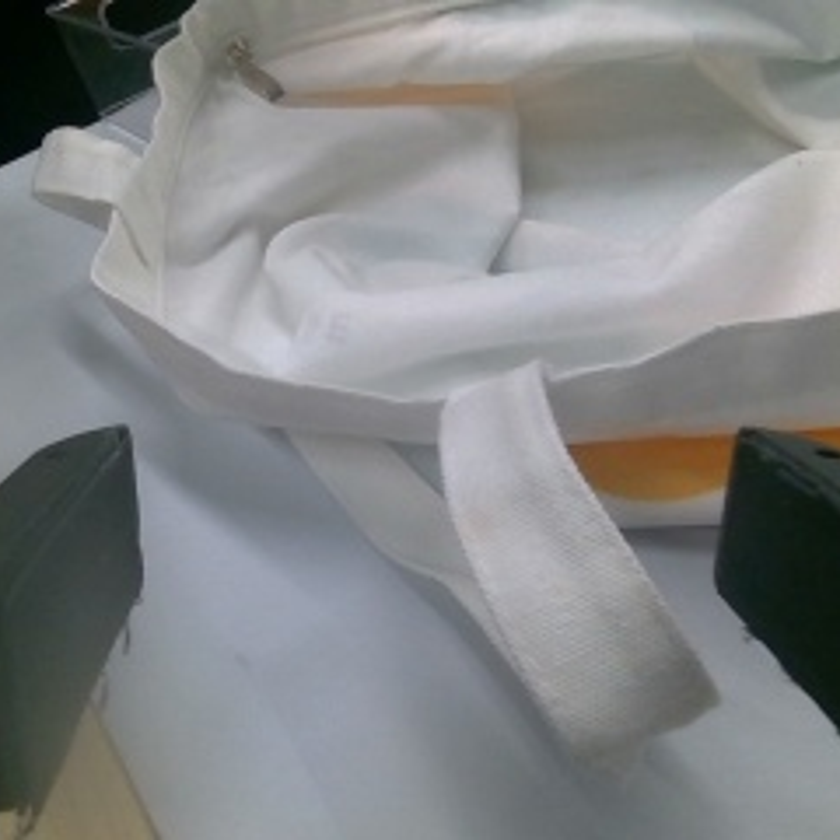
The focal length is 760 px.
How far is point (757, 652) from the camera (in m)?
0.165
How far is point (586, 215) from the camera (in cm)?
29.3
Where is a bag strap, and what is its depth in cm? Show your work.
Pixel: (516, 540)
Endpoints: (442, 452), (611, 759)
Apparent size = √((611 - 442)² + (759 - 452)²) = 350 px
Real size ≈ 5.7 cm
Distance from the camera = focal length · real size / apparent size = 760 · 5.7 / 350 = 12.4 cm
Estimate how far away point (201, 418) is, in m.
0.274
